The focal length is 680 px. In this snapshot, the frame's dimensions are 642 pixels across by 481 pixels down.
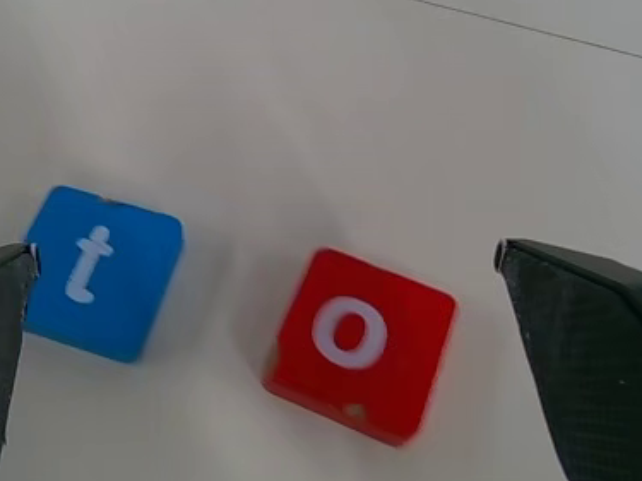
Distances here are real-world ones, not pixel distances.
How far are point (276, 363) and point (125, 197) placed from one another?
5.7cm

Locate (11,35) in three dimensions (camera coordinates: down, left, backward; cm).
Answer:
(-6.0, 9.1, -18.6)

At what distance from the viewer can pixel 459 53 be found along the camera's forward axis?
0.194m

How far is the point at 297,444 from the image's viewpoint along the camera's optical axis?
13.9 cm

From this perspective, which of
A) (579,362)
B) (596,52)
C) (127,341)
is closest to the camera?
(579,362)

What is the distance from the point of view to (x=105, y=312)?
5.43 inches

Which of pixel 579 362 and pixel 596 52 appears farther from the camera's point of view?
pixel 596 52

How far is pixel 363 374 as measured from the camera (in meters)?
0.138

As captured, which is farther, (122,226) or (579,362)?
(122,226)

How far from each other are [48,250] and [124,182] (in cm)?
2.9

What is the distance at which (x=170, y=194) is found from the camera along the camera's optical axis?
16.3 centimetres

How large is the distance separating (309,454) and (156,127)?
0.293 ft

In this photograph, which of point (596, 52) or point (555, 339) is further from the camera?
point (596, 52)

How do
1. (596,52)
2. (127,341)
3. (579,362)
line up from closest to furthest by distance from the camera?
(579,362), (127,341), (596,52)

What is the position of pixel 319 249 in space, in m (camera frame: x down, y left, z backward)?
(0.002, 0.001, -0.160)

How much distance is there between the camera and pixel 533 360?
9.9 centimetres

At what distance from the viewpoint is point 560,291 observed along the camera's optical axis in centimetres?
9.1

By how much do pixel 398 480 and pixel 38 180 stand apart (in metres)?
0.108

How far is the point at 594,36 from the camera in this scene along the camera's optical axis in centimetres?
20.4

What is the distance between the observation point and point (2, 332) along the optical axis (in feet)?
0.280

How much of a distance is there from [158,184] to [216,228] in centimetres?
1.9

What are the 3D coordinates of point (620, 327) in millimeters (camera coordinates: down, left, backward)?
(9, -32, -78)

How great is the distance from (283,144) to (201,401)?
0.068 meters
